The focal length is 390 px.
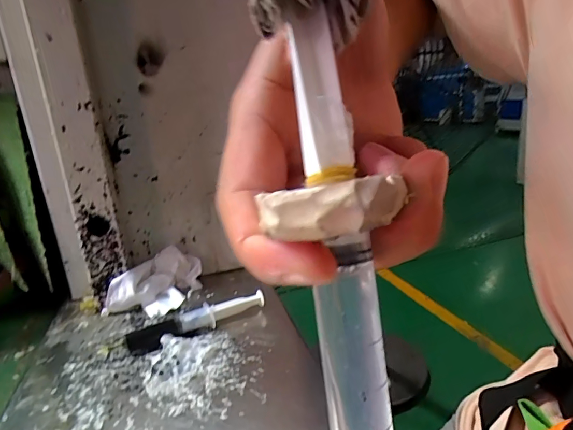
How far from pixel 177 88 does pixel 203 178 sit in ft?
0.34

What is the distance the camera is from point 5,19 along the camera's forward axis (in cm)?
35.7

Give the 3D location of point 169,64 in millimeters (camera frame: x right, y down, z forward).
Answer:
(-124, -159, 407)

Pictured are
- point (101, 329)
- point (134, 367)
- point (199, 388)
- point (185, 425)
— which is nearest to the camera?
point (185, 425)

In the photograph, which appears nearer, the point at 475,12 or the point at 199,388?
the point at 475,12

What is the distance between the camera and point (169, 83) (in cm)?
41.7

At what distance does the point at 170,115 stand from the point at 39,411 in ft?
0.96

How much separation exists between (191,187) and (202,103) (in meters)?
0.10

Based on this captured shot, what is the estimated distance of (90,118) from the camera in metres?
0.37

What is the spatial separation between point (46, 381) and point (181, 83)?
1.012 ft

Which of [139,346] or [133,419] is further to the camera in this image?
[139,346]

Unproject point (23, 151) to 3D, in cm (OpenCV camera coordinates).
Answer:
(-27.4, -6.6, 40.2)

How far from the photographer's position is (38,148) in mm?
390

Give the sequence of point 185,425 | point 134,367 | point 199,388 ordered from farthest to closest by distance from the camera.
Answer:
point 134,367 → point 199,388 → point 185,425

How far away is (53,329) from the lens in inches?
15.41

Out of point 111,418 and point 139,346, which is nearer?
point 111,418

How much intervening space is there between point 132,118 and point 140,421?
29.6 cm

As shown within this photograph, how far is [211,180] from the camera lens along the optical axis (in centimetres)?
45.5

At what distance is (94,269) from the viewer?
408 millimetres

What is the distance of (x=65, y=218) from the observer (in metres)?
0.42

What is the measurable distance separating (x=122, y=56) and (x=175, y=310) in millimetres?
268

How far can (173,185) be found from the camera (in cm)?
44.7

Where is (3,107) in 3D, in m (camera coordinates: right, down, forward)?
(-0.284, -0.108, 0.388)
